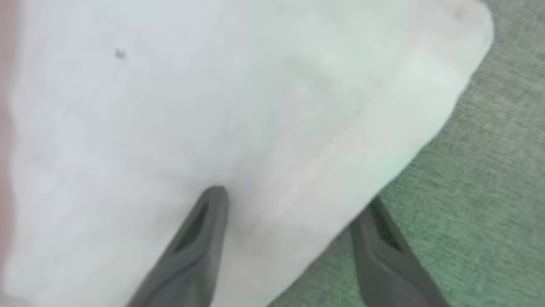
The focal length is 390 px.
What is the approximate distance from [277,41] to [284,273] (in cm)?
5.8

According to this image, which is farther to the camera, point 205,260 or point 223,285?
point 223,285

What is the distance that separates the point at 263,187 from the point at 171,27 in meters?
0.05

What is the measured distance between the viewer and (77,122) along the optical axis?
10.0cm

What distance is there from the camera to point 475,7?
9.2 cm

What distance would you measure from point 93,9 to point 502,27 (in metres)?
0.10

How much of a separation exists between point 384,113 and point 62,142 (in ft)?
0.27

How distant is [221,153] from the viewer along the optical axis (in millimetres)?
101

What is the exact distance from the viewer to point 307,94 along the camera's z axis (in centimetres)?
9.6

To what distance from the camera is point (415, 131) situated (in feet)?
0.31

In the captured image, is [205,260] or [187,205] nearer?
[205,260]

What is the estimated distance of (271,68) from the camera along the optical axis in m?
0.10

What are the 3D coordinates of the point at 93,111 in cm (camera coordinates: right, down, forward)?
(-4.6, -1.1, 10.0)

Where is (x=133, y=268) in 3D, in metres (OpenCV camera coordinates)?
(-0.035, 0.029, 0.101)

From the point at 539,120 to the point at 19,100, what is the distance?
134 mm

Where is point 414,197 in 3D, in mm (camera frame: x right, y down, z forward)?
(36, 11, 99)

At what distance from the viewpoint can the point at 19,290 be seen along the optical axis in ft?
0.34

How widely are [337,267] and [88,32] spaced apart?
0.286 feet

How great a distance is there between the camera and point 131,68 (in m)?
0.10

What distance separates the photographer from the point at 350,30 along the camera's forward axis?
93mm
